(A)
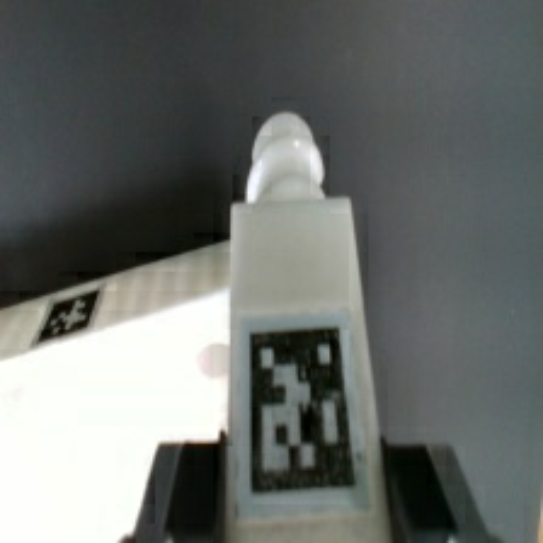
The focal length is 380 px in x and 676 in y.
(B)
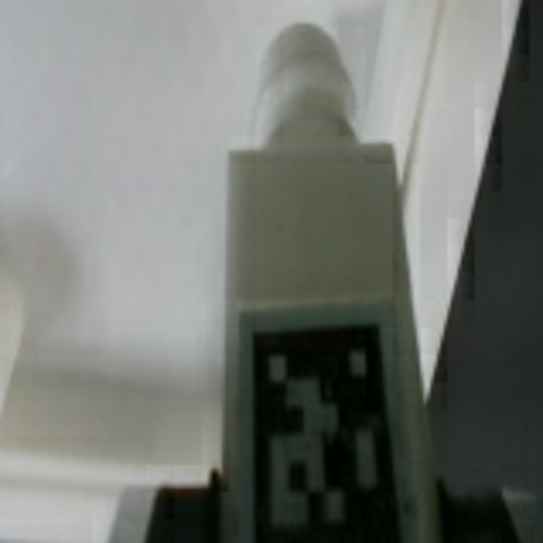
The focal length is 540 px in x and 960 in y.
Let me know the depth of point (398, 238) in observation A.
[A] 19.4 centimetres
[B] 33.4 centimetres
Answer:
[A] 19.4 centimetres
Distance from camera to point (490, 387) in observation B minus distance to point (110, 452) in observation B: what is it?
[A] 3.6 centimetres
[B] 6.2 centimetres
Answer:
[A] 3.6 centimetres
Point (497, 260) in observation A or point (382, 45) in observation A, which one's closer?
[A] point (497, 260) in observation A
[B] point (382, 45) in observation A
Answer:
[B] point (382, 45) in observation A
